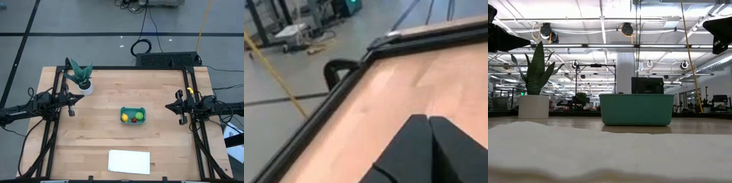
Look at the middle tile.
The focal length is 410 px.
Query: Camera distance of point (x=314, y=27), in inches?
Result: 169.5 inches
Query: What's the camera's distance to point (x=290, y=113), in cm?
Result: 277.7 centimetres
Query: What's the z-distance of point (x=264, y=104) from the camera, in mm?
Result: 3070 millimetres
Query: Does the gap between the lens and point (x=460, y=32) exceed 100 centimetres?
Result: no
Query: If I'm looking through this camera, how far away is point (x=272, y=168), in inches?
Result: 20.8 inches
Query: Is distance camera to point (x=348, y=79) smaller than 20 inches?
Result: no
